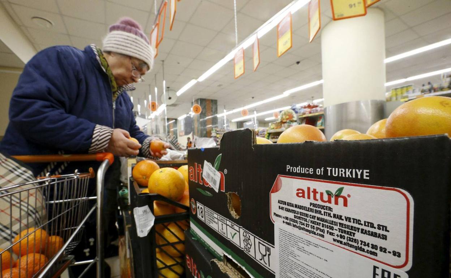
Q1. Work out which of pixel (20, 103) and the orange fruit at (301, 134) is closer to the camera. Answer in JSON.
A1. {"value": "orange fruit at (301, 134)"}

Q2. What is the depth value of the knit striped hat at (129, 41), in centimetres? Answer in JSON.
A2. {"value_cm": 98.4}

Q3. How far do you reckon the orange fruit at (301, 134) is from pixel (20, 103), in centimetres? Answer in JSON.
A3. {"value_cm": 81.9}

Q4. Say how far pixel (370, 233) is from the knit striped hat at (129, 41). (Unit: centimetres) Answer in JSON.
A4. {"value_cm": 103.5}

